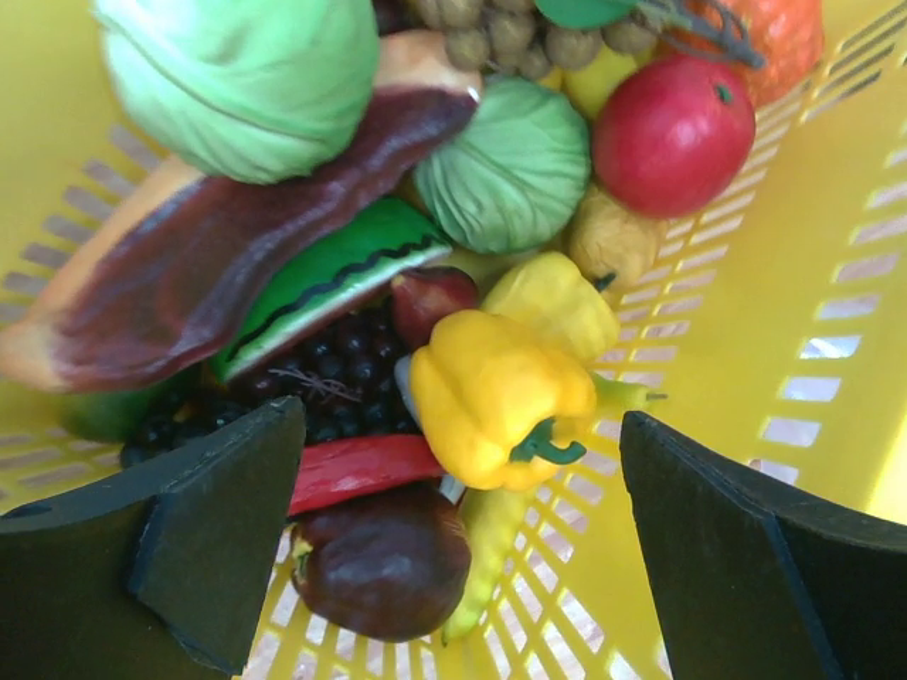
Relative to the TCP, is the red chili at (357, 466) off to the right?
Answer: Nope.
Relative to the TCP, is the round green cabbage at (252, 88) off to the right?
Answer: Nope.
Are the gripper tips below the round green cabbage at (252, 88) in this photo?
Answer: Yep.
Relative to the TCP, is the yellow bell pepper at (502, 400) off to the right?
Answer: Yep.
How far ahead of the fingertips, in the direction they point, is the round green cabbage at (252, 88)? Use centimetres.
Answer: About 10.5 cm.
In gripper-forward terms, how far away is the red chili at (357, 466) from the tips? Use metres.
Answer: It's 0.035 m.
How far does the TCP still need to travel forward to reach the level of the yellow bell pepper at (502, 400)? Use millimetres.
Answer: Still 50 mm.
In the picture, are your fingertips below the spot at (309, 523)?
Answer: Nope.
